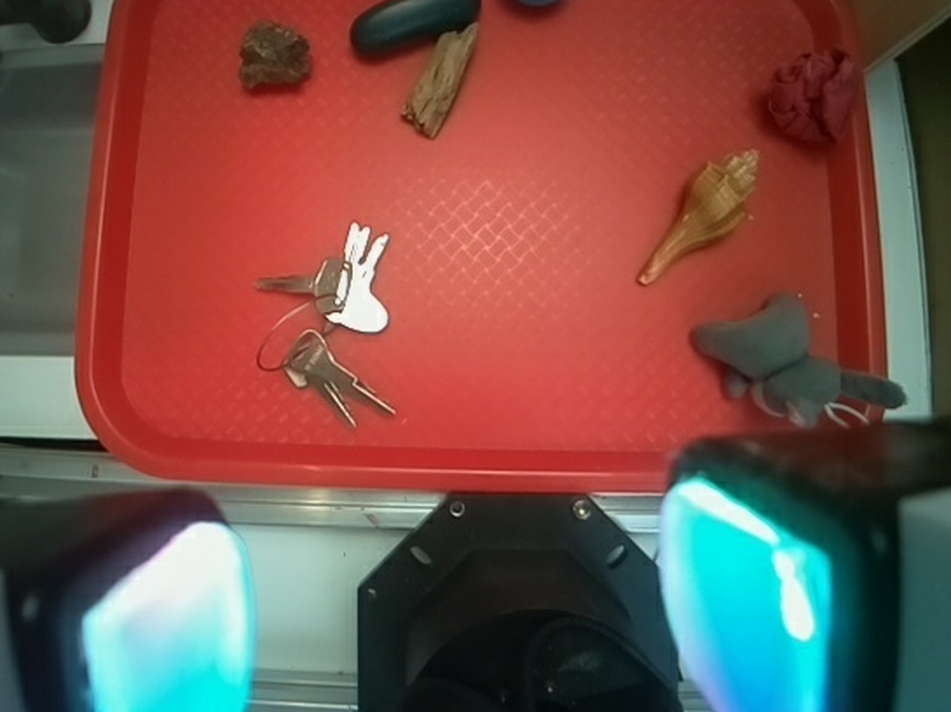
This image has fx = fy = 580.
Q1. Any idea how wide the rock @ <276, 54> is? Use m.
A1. 0.038 meters

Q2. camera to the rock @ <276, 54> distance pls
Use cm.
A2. 30.1 centimeters

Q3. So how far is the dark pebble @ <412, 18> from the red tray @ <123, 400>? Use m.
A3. 0.255 meters

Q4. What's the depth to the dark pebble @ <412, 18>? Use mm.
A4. 301 millimeters

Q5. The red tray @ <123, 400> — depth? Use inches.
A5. 11.8 inches

